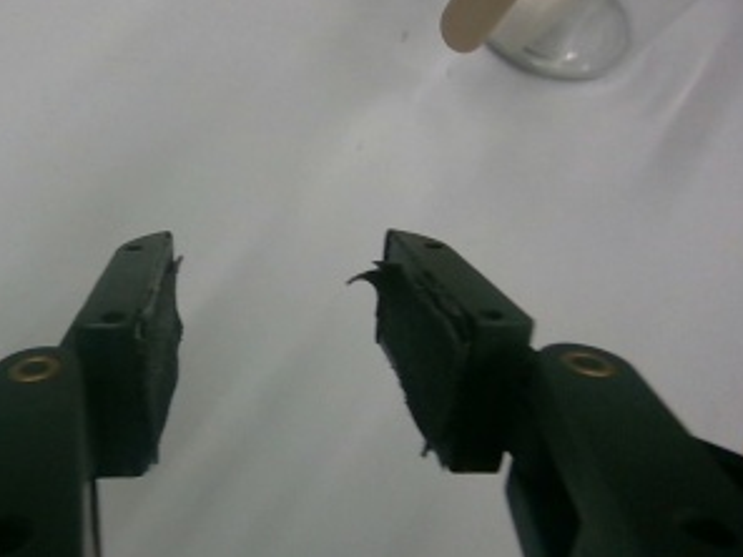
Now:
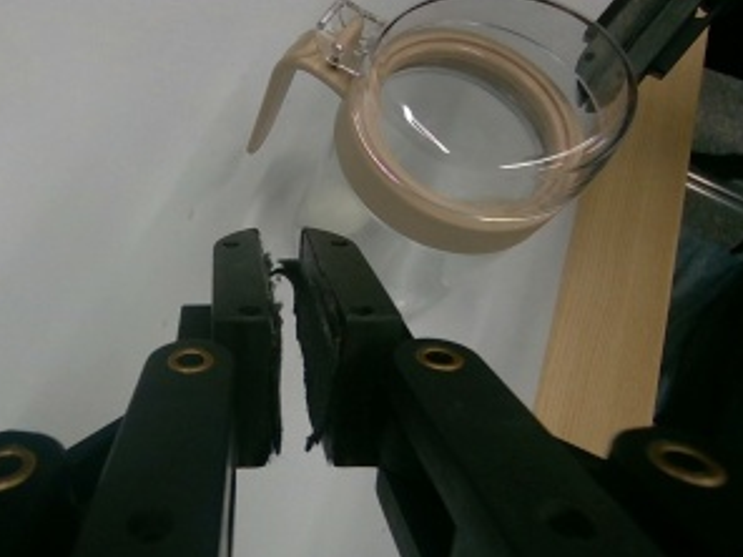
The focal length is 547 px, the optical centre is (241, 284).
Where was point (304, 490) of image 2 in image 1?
hidden
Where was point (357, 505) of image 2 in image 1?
hidden
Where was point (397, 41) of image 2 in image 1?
out of view
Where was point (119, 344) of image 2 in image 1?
[307, 153]
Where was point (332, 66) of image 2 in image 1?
out of view
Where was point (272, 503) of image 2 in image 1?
hidden
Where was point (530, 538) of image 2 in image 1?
on the gripper
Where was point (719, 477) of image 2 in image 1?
on the gripper
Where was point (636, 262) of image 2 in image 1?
out of view
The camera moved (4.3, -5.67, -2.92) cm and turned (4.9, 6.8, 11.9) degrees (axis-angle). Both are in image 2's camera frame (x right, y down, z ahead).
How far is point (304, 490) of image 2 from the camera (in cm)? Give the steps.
Match in image 1: hidden, so can't triangulate
Depth ≈ 21.4 cm
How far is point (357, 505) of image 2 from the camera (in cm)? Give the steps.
Match in image 1: hidden, so can't triangulate
Depth ≈ 21.4 cm
